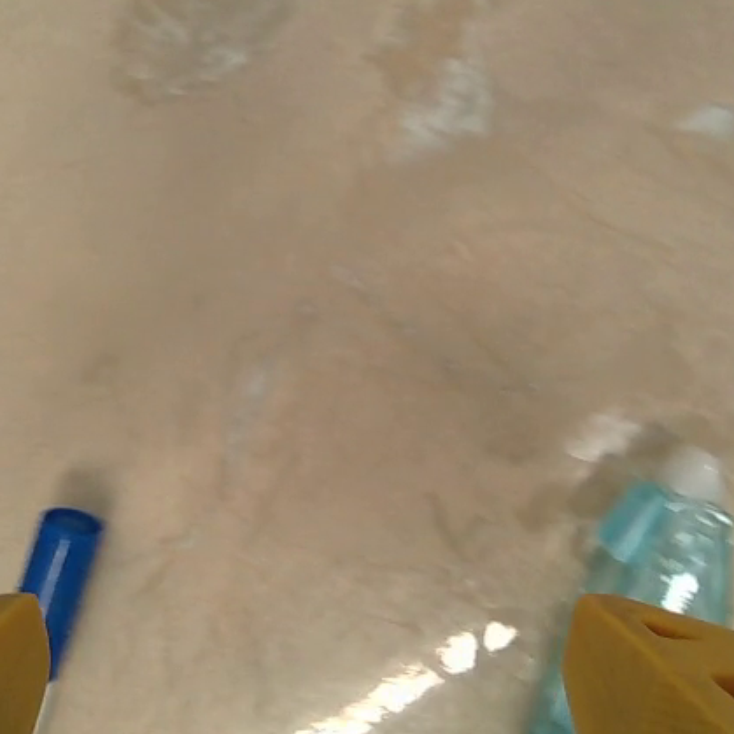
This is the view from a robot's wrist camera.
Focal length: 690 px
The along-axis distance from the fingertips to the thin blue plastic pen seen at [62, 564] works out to 3.7 cm.
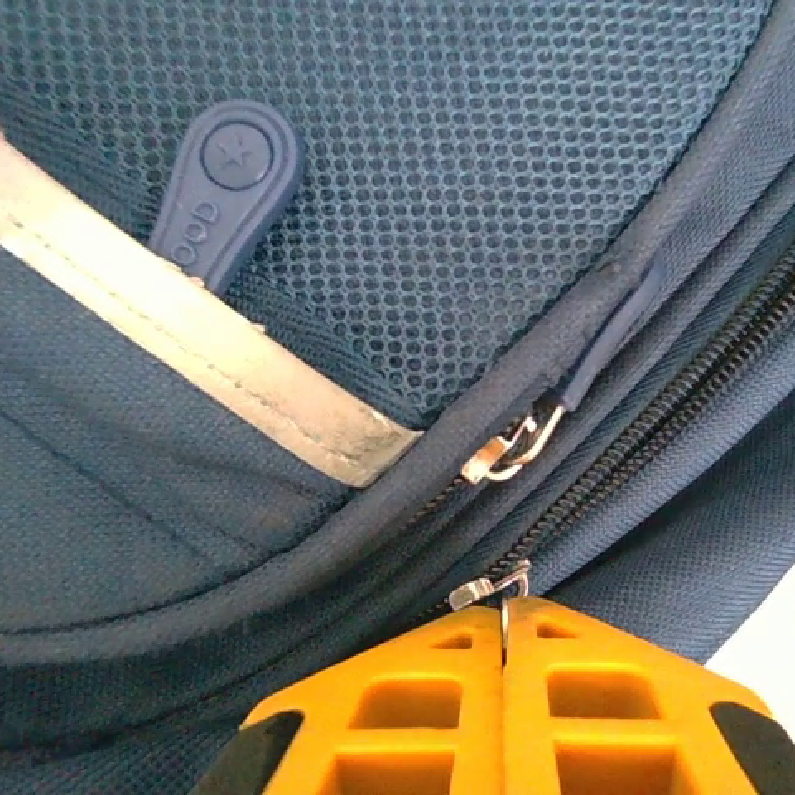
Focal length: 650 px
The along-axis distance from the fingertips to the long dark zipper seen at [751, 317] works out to 2.6 cm.
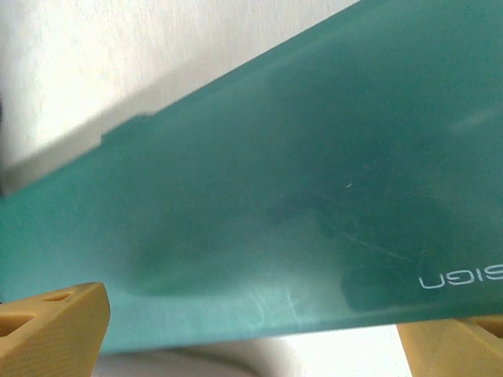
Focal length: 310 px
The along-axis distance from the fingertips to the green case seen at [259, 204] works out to 0.6 cm.
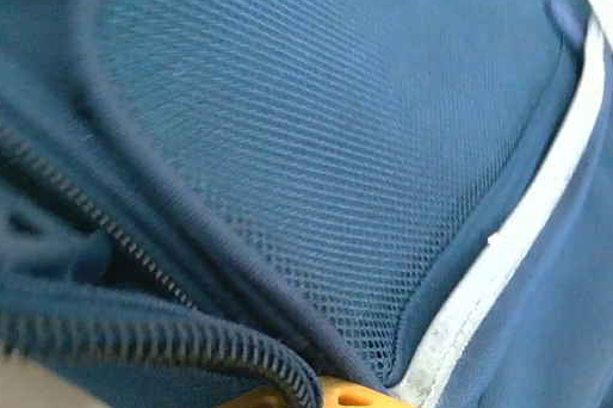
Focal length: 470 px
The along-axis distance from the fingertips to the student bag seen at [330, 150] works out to 3.6 cm.
